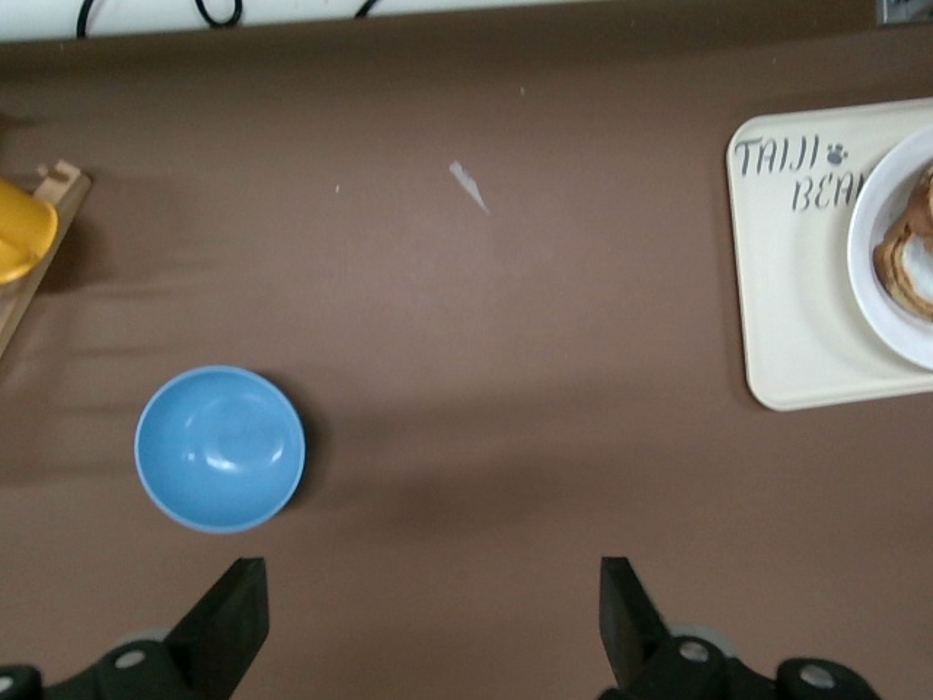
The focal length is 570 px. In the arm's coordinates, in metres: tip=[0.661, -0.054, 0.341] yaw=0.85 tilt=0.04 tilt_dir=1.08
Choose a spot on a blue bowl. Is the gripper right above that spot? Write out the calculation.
Blue bowl: pixel (219, 433)
Going straight down, the gripper lands at: (446, 395)
Gap right in the image ≈ -0.196 m
Gap up in the image ≈ -0.026 m
Image right, in the arm's axes = (cos(yaw), sin(yaw)) = (cos(0.85), sin(0.85)) = (0.660, 0.751)
Image up, in the arm's axes = (-sin(yaw), cos(yaw)) = (-0.751, 0.660)
Move = gap right * image right + gap up * image up = -0.196 * (0.660, 0.751) + (-0.026) * (-0.751, 0.660) = (-0.110, -0.164) m
New position = tip + move = (0.661, -0.054) + (-0.110, -0.164) = (0.551, -0.218) m
Length of the move = sqrt((-0.110)^2 + (-0.164)^2) = 0.197 m
Lined up (within 0.02 m)? 0.197 >= 0.02, so no
